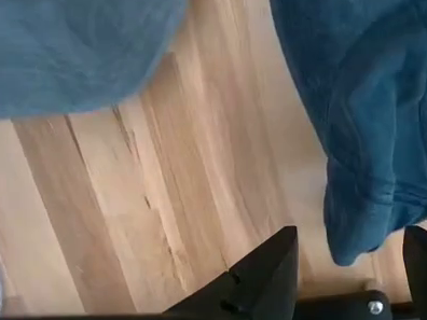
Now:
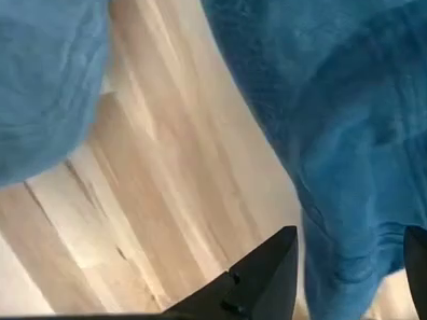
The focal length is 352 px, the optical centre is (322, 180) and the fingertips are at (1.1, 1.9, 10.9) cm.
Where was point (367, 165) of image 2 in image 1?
[397, 110]
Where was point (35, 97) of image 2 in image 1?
[106, 47]
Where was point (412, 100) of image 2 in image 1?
out of view
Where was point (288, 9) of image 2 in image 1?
out of view
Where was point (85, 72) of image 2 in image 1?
[162, 26]
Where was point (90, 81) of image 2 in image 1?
[163, 34]
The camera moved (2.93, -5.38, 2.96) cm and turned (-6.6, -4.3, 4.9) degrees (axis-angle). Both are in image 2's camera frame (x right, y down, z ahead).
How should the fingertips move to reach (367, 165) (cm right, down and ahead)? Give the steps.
In image 1: (397, 110)
Lens distortion: small
With the camera's turn undone = (397, 110) rotated by (6.6, 4.3, -4.9) degrees = (420, 57)
Disparity in y = 57 − 165 = -108 px
Pixels from centre = 57 − 180 = -123 px
Depth = (focal length × move down − pixels from centre × move ahead) / disparity = (352 × (-5.38) − (-123) × 2.96) / (-108) = (-1893.76 − (-364.08)) / (-108) = -1529.68 / (-108) = 14.2 cm
Right of the camera = (x − centre x) × depth / focal length = (367 − 322) × 14.2 / 352 = 1.8 cm
Down from the camera = (y − centre y) × depth / focal length = (165 − 180) × 14.2 / 352 = -0.6 cm
From the fingertips = (right, down, depth) − fingertips = (1.8, -0.6, 14.2) − (1.1, 1.9, 10.9) = (0.7, -2.5, 3.3) cm
Between the fingers? no
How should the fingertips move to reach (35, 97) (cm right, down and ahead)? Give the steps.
In image 1: (106, 47)
Lens distortion: small
With the camera's turn undone = (106, 47) rotated by (6.6, 4.3, -4.9) degrees = (120, 24)
Disparity in x = 120 − 35 = 85 px
Pixels from centre = 120 − 322 = -202 px
Depth = (focal length × move right − pixels from centre × move ahead) / disparity = (352 × 2.93 − (-202) × 2.96) / 85 = (1031.36 − (-597.92)) / 85 = 1629.28 / 85 = 19.2 cm
Right of the camera ≈ -15.9 cm
Down from the camera ≈ -4.6 cm
From the fingertips = (right, down, depth) − fingertips = (-15.9, -4.6, 19.2) − (1.1, 1.9, 10.9) = (-17.0, -6.5, 8.3) cm
Between the fingers? no
